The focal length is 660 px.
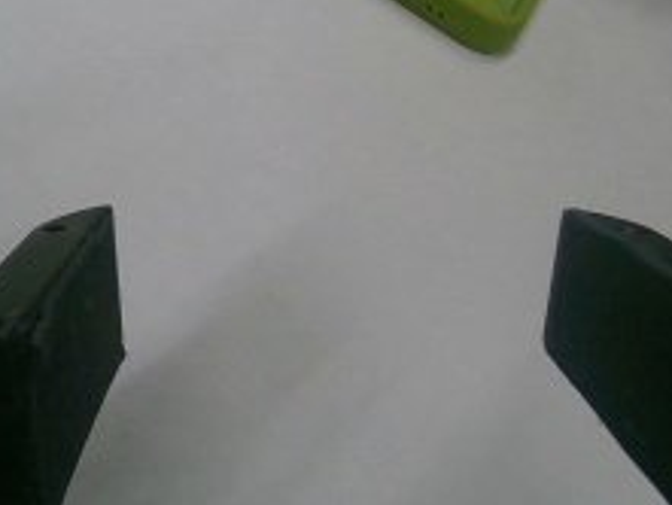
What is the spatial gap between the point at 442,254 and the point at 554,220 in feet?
0.149

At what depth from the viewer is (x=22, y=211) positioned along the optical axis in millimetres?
140

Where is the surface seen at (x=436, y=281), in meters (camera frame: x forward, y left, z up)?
(0.175, -0.025, -0.007)

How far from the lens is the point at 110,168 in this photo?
0.505 feet

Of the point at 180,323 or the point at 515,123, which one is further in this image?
the point at 515,123

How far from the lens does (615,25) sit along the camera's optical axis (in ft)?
0.919

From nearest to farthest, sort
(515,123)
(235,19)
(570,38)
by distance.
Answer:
(235,19)
(515,123)
(570,38)

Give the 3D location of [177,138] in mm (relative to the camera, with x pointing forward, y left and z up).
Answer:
(166, 41, 29)

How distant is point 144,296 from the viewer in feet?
0.463

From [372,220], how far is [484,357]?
4.5 cm

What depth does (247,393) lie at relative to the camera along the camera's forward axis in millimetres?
139

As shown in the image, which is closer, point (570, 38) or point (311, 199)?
point (311, 199)

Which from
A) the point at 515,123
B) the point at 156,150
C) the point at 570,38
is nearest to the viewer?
the point at 156,150

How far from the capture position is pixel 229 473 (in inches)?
5.10

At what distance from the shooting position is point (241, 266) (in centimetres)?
15.4

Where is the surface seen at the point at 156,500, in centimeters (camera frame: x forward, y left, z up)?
(12.1, 3.4, -4.7)

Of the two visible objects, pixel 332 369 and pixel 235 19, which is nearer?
pixel 332 369

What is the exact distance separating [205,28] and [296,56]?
0.028 metres

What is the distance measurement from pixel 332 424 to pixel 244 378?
0.071 feet

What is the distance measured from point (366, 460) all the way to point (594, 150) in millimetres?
142

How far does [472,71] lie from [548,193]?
50 mm

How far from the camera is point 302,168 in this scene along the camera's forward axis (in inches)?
6.97

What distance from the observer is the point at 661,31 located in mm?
292
